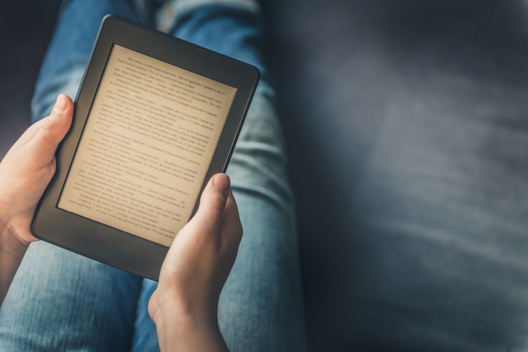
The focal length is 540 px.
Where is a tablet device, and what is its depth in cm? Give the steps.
Pixel: (141, 146)
Edges: (86, 256), (192, 44)
Size in pixels = sqrt((192 - 86)**2 + (256 - 44)**2) = 237 px
Physical size ~ 16.5 cm
Depth = focal length * physical size / size in pixels = 540 * 16.5 / 237 = 37.6 cm
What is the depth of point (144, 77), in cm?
37.3
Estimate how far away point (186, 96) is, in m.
0.371
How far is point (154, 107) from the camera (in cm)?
37.3
